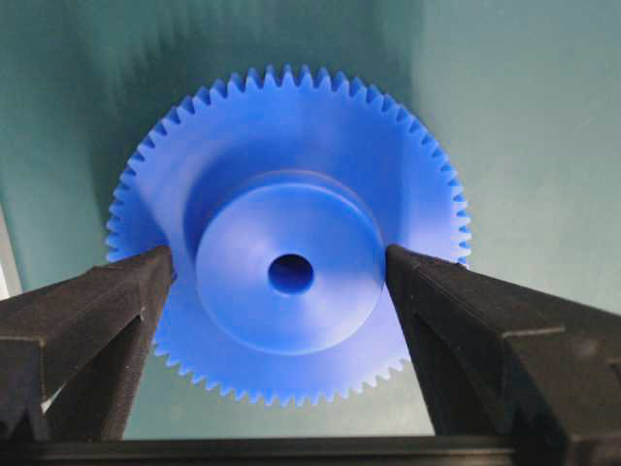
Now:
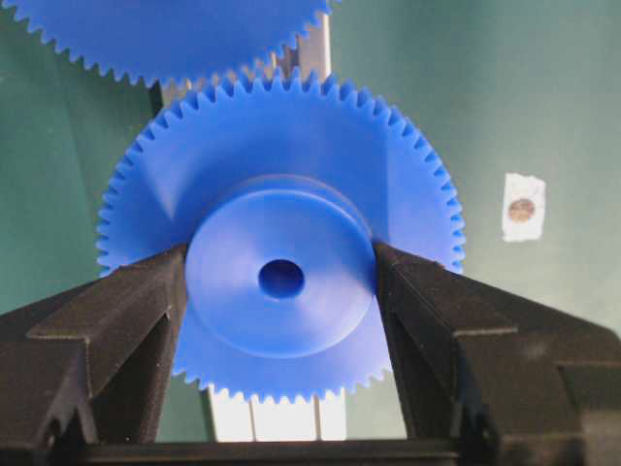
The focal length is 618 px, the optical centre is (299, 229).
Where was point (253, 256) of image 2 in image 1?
moved
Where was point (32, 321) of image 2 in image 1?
on the gripper
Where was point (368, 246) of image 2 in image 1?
moved
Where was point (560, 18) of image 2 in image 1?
out of view
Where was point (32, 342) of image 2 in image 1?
on the gripper
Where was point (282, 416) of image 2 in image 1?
out of view
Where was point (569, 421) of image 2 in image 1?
on the gripper
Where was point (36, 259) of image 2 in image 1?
out of view
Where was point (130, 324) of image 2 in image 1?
on the gripper
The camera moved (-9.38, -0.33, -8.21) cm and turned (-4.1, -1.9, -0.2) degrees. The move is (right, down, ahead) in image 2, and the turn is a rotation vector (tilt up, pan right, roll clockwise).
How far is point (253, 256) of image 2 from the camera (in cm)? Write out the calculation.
Same point in image 1: it moved, so can't triangulate
Depth by eye: about 15.0 cm
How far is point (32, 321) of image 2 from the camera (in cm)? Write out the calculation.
Same point in image 1: it moves with the camera, so can't triangulate
Depth by eye: about 10.1 cm
